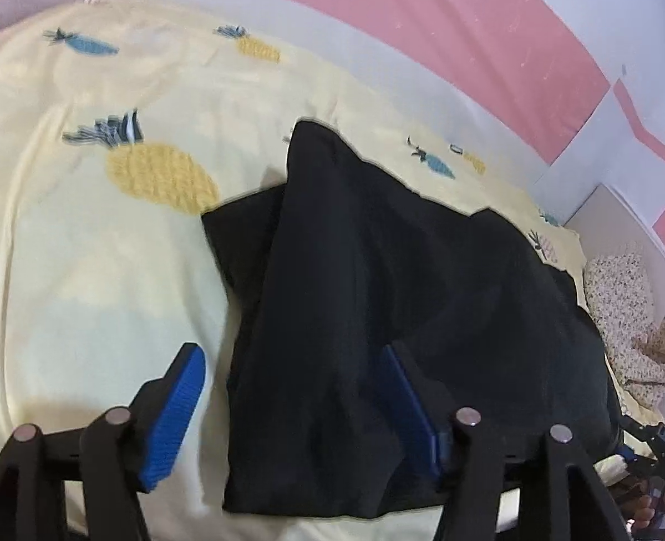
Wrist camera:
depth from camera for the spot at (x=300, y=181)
25.7 cm

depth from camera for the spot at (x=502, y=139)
103.2 cm

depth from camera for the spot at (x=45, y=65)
28.7 cm

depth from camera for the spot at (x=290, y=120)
54.1 cm

